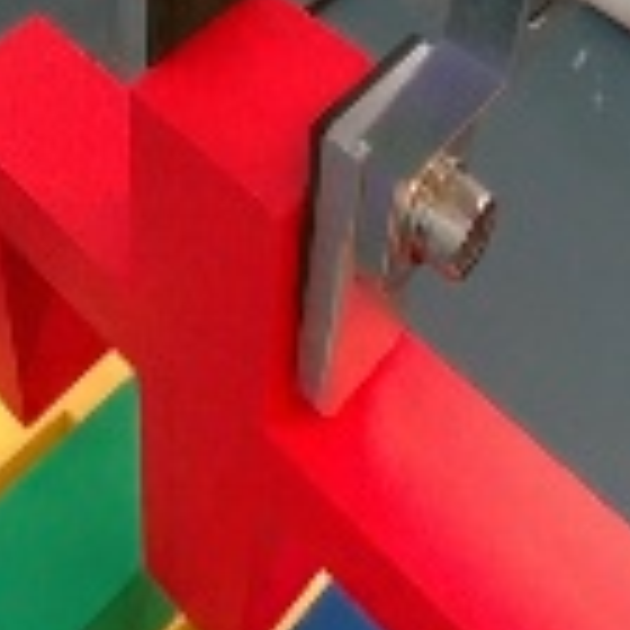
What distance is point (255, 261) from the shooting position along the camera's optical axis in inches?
4.92

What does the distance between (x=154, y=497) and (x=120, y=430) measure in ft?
0.21

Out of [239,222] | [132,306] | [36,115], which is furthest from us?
[36,115]

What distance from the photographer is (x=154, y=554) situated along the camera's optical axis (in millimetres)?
187

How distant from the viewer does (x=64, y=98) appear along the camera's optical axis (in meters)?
0.18

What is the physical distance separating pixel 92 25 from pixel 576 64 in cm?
27.1

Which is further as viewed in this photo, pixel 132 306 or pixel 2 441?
pixel 2 441

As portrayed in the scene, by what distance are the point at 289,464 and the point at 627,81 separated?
0.43 meters

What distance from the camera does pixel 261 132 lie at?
0.13 metres

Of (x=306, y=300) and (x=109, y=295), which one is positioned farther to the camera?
(x=109, y=295)

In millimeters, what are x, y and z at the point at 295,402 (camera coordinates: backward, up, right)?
(-144, -11, -3)

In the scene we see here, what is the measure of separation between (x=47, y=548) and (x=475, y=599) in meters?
0.12

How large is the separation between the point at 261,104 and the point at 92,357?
111 mm

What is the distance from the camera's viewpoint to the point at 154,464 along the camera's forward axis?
17.0cm

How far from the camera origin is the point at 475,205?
0.371 feet

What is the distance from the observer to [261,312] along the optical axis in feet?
0.42

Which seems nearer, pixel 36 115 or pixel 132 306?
pixel 132 306

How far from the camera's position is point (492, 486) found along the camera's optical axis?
0.14m

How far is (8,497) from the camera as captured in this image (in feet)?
0.71

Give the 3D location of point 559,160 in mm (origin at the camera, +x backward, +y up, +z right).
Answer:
(-474, 57, 122)

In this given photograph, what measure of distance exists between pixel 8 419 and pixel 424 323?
0.20 metres

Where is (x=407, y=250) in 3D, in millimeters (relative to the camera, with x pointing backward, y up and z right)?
(-118, 6, 12)

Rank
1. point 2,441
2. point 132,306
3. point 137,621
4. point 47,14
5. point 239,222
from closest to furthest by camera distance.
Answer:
point 239,222, point 132,306, point 137,621, point 2,441, point 47,14
